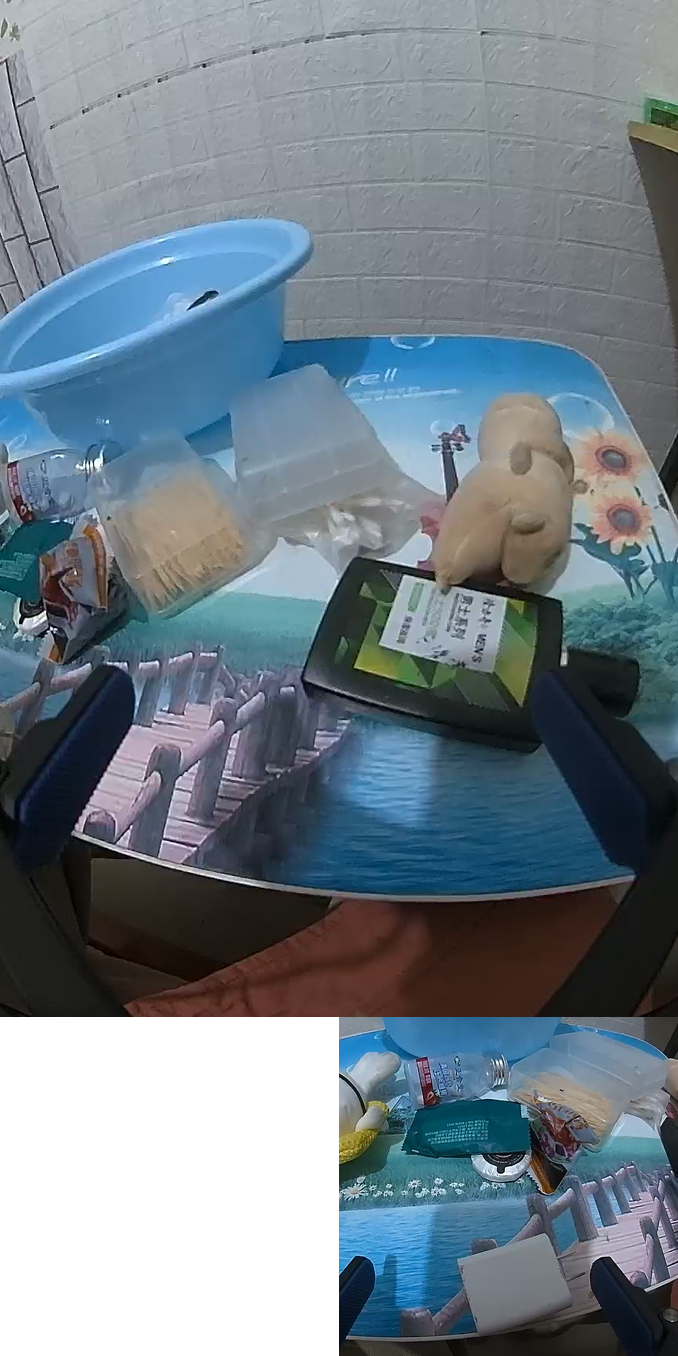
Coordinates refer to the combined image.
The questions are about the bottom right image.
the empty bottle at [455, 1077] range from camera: 17.5 cm
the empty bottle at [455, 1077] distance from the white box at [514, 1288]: 15.0 cm
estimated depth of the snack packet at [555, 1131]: 14.2 cm
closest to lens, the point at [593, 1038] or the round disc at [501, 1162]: the round disc at [501, 1162]
